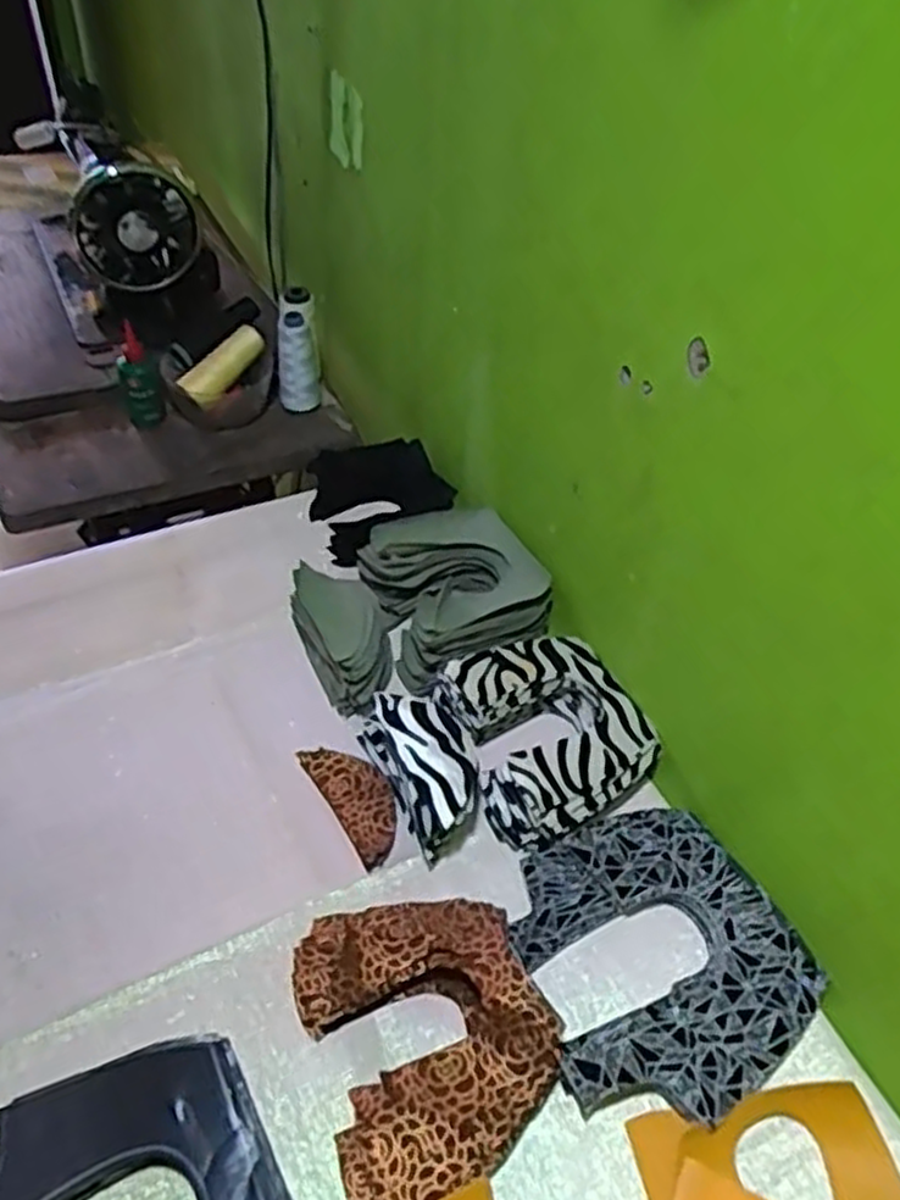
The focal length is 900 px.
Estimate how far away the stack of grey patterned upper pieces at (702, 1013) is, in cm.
60.1
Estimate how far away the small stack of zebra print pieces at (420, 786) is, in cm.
68.3
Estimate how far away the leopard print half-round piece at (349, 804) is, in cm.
69.0
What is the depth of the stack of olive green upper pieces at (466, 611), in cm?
81.4
